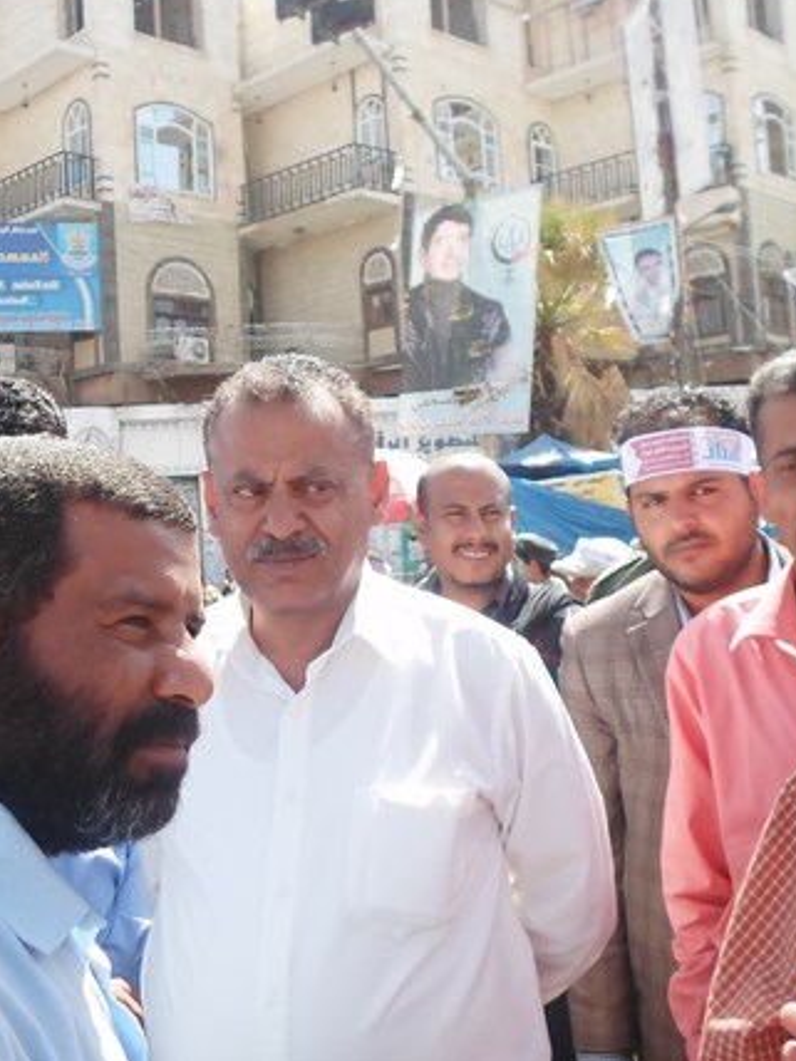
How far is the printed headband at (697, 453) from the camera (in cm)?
147.0
